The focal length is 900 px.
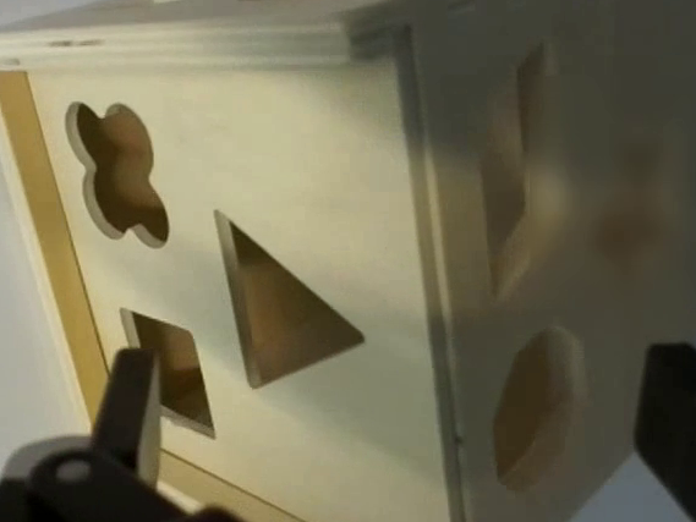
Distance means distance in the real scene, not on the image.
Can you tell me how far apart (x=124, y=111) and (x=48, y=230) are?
0.04 metres

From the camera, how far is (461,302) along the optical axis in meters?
0.18

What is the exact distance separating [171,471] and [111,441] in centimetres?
13.6

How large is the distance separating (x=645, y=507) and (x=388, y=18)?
0.41 m

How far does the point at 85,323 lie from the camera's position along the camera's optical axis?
258mm

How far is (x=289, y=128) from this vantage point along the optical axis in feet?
0.58

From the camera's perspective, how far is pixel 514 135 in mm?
188

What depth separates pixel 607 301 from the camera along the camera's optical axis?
0.752 ft

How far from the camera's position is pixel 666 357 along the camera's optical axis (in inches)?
6.30

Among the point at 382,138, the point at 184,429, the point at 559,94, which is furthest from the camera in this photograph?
the point at 184,429

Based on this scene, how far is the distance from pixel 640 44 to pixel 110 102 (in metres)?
0.13

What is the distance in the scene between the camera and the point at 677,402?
15.5cm

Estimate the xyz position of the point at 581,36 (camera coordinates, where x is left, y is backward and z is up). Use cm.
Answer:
(-4.9, -19.9, 4.8)

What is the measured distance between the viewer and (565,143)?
7.94 inches

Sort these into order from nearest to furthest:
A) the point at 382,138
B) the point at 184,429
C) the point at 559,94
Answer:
the point at 382,138, the point at 559,94, the point at 184,429

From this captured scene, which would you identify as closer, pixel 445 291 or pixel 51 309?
pixel 445 291

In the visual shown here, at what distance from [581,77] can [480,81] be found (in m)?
0.04

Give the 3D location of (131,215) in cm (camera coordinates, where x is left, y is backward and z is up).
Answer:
(5.8, -23.7, 1.2)

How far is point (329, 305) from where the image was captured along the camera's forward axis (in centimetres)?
20.4

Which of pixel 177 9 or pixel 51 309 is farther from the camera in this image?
pixel 51 309

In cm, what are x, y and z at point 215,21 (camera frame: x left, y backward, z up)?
(2.6, -17.7, 4.8)

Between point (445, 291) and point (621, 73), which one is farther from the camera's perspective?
point (621, 73)

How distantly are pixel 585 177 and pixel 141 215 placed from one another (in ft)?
0.36
